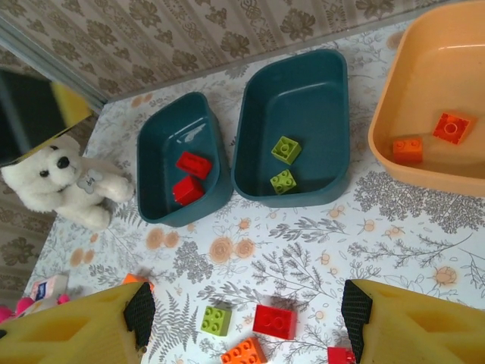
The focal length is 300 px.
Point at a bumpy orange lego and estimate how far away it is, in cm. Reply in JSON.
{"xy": [453, 127], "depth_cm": 35.1}
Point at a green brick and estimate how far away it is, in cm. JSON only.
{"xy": [216, 318], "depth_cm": 39.1}
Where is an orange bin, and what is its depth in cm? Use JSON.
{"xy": [436, 75], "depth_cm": 40.7}
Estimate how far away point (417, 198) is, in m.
0.36
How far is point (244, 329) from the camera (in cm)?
39.0
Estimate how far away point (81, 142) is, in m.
0.86
